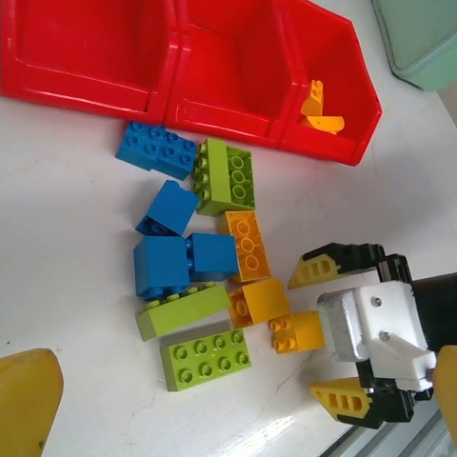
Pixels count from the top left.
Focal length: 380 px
Approaching the lime brick located at column 194, row 362 to sweep it over to the small yellow block located at column 298, row 330: come at it from the right or left, in camera terms?
Answer: left
If a spotlight sweeping sideways lit the blue brick located at column 168, row 214 first and then the small yellow block located at column 298, row 330, which way was it moving, left or right?
Answer: right
Does a band rising from the image's bottom edge touch the small yellow block located at column 298, row 330 before it touches the blue brick located at column 168, row 214?
Answer: yes
